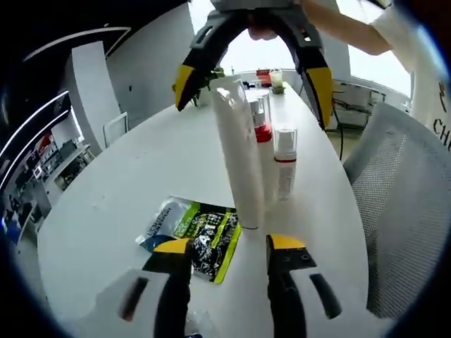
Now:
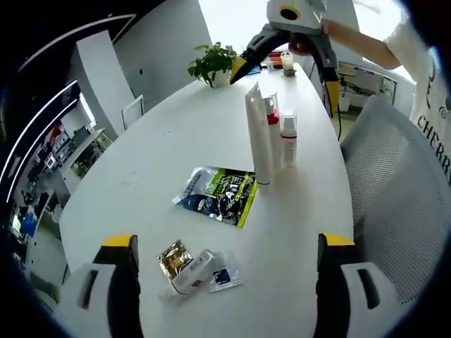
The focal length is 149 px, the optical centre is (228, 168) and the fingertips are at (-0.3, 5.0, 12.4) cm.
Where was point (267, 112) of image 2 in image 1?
[254, 123]
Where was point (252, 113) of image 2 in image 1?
[230, 121]
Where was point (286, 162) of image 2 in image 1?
[280, 194]
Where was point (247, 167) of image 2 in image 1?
[228, 202]
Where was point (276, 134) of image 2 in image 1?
[268, 157]
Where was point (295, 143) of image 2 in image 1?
[294, 169]
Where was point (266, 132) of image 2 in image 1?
[254, 153]
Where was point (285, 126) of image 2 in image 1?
[281, 145]
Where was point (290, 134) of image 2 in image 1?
[288, 156]
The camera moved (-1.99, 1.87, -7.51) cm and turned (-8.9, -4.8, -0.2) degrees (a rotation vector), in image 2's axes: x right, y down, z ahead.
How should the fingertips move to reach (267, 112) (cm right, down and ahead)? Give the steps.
Match in image 1: (254, 123)
Lens distortion: too large to triangulate
Depth by eye ~ 20.8 cm
Right of the camera ~ 5.8 cm
Down from the camera ~ -8.5 cm
Offset = (right, down, depth) - fingertips = (5.8, -8.5, 20.8) - (-0.3, 5.0, 12.4) = (6.1, -13.5, 8.4) cm
Between the fingers? no
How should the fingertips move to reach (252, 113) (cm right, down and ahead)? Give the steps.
Match in image 1: (230, 121)
Lens distortion: small
Without the rotation = (230, 121) rotated by (8.9, 4.8, 0.2) degrees = (243, 94)
Disparity in y = 94 - 113 = -19 px
Pixels from centre = 94 - 168 = -74 px
Depth = (focal length * move down - pixels from centre * move ahead) / disparity = (149 * 1.87 - (-74) * (-7.51)) / (-19) = (278.63 - 555.74) / (-19) = -277.11 / (-19) = 14.6 cm
Right of the camera ~ 2.5 cm
Down from the camera ~ -5.7 cm
Offset = (right, down, depth) - fingertips = (2.5, -5.7, 14.6) - (-0.3, 5.0, 12.4) = (2.8, -10.7, 2.2) cm
Between the fingers? no
